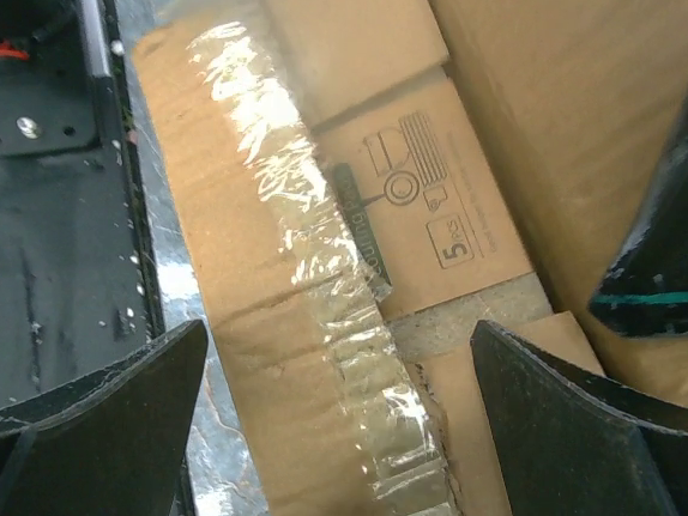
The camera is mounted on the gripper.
- How far does the camera sit from the surface at (7, 194)?
(1) 130 mm
(2) 272 mm
(3) 188 mm
- 2
- Say which is more distant from the camera: the surface at (444, 394) or the surface at (26, 352).
(1) the surface at (444, 394)
(2) the surface at (26, 352)
- 2
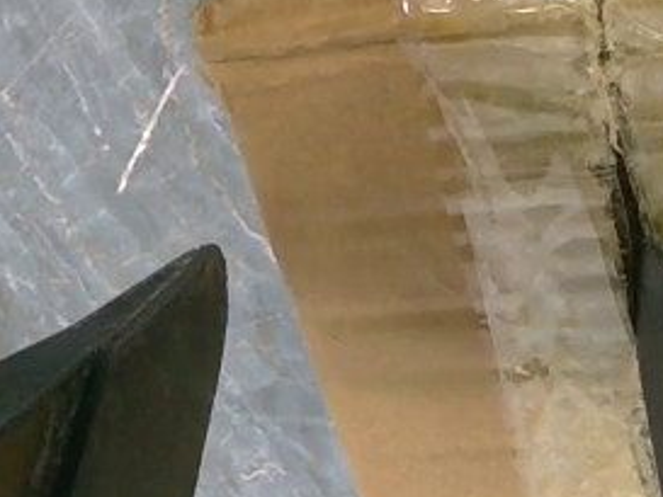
- How far does the camera sit from the surface at (409, 447)?
(1) 173 mm
(2) 87 mm
- 1
- Say which is more distant from the camera: the surface at (542, 52) or the surface at (571, 393).
(1) the surface at (571, 393)
(2) the surface at (542, 52)
- 1
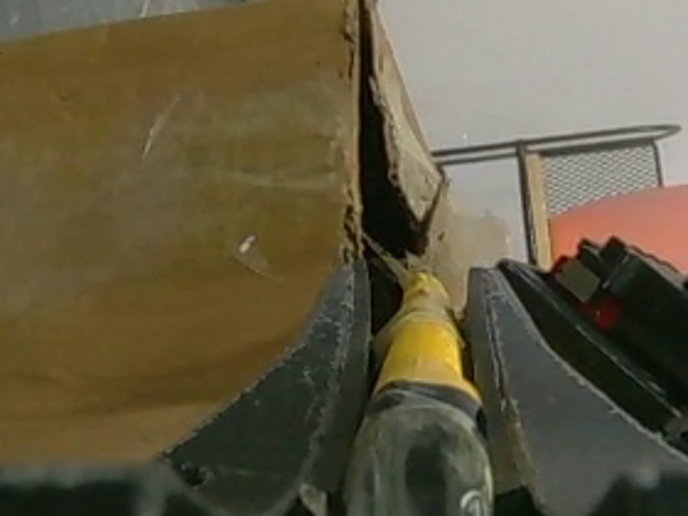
- How far does the camera sit from the surface at (313, 448)?
(1) 45 mm
(2) 82 mm
(3) 25 mm
- 2
- Say which is more distant from the camera: the surface at (647, 242) or the surface at (384, 79).
(1) the surface at (647, 242)
(2) the surface at (384, 79)
- 1
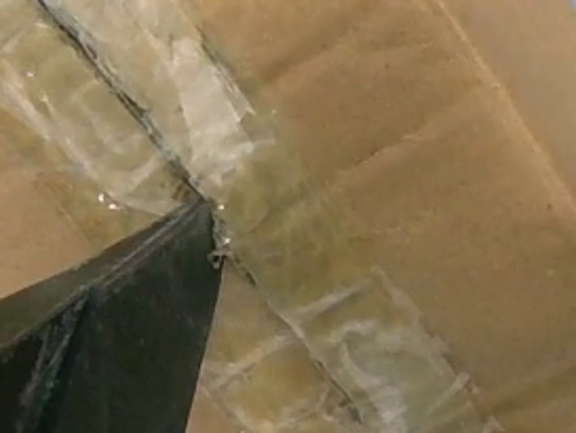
- How far does the camera sit from the surface at (480, 193)?
(1) 131 mm
(2) 69 mm
- 1
